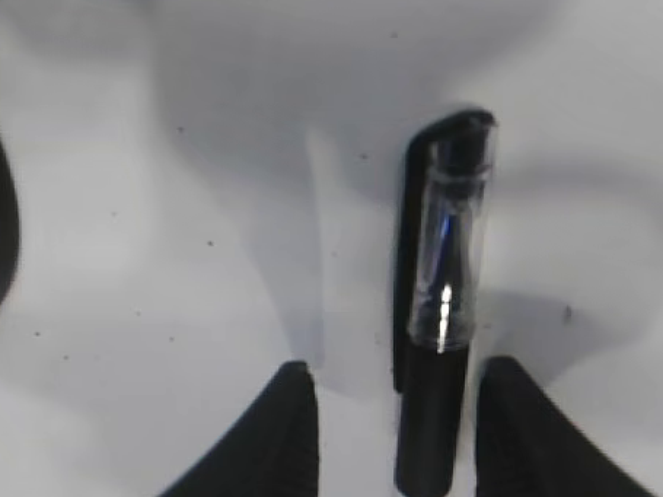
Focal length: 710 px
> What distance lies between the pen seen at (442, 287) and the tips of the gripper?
2.6 cm.
